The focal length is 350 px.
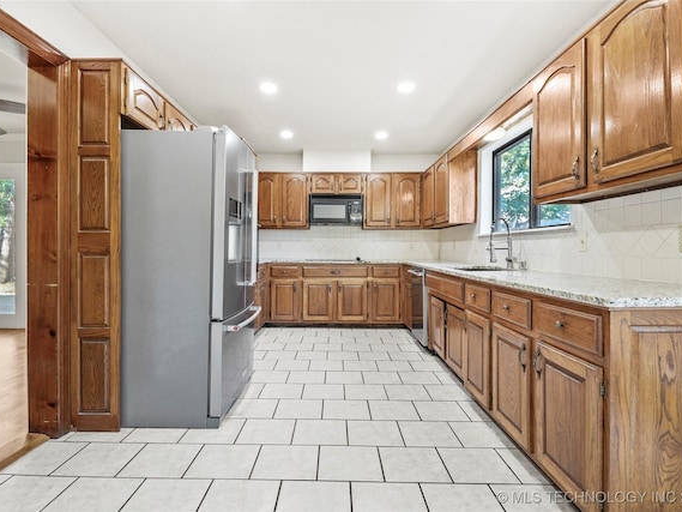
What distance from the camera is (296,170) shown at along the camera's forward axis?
546cm

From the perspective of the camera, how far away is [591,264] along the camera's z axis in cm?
224

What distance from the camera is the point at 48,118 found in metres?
1.94

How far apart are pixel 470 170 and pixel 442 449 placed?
3174mm

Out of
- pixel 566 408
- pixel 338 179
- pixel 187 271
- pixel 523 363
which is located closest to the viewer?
pixel 566 408

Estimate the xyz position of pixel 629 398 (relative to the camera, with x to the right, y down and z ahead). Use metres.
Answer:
(0.99, 0.49, 1.24)

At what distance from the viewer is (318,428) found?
6.90ft

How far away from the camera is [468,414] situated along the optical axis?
7.61 feet

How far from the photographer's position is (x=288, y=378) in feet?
9.58

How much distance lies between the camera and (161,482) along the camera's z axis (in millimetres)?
1589

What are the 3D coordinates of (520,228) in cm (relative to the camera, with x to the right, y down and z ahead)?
(173, -27, 343)

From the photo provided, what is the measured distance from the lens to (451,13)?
87.9 inches

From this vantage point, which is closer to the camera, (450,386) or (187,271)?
(187,271)

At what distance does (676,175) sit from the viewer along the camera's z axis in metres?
1.46

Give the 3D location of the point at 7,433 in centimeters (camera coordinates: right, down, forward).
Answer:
(-190, 101, 196)

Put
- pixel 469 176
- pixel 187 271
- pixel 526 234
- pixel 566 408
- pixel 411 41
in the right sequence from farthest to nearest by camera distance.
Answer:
pixel 469 176 → pixel 526 234 → pixel 411 41 → pixel 187 271 → pixel 566 408

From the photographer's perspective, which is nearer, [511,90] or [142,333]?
[142,333]

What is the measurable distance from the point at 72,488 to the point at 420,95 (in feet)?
12.2

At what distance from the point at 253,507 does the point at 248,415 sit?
0.85 meters

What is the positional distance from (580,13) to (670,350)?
2.13 meters

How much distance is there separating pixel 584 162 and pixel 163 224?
2.33m

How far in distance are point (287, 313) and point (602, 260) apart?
3593 mm
